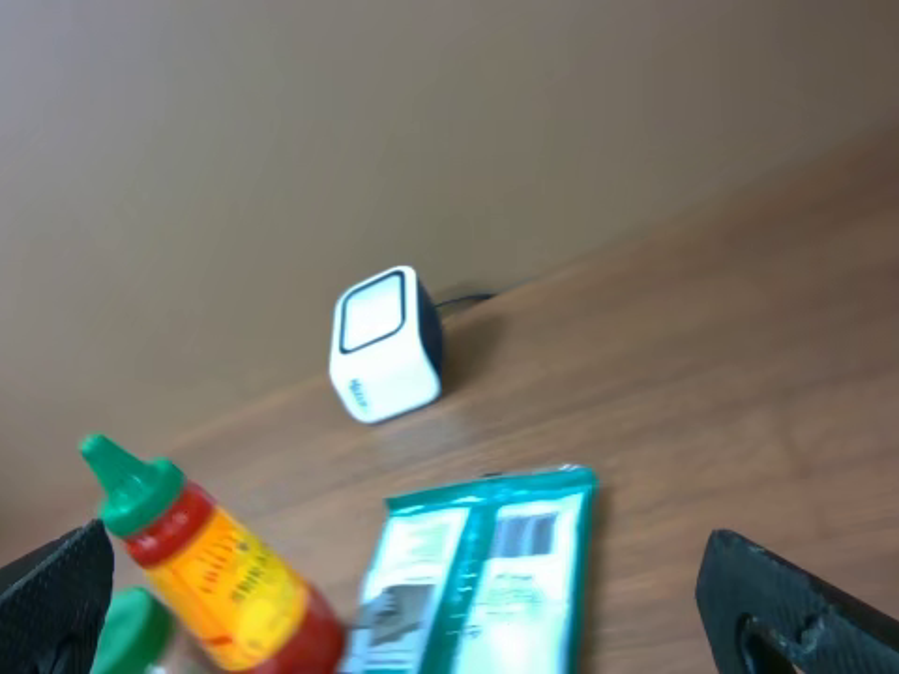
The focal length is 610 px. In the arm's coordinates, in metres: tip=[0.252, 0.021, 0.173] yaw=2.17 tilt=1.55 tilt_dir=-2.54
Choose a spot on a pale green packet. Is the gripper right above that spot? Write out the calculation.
Pale green packet: at (476, 577)
Where the gripper would land: below the image
Error right in the image ≈ -0.053 m
Error up in the image ≈ 0.158 m
Image right, in the arm's axes = (cos(yaw), sin(yaw)) = (cos(2.17), sin(2.17)) = (-0.564, 0.826)
Image up, in the arm's axes = (-sin(yaw), cos(yaw)) = (-0.826, -0.564)
Move = error right * image right + error up * image up = -0.053 * (-0.564, 0.826) + 0.158 * (-0.826, -0.564) = (-0.101, -0.133) m
New position = tip + move = (0.252, 0.021) + (-0.101, -0.133) = (0.151, -0.112) m
Distance to move = sqrt((-0.101)^2 + (-0.133)^2) = 0.167 m
Lined up (within 0.02 m)? 0.167 >= 0.02, so no
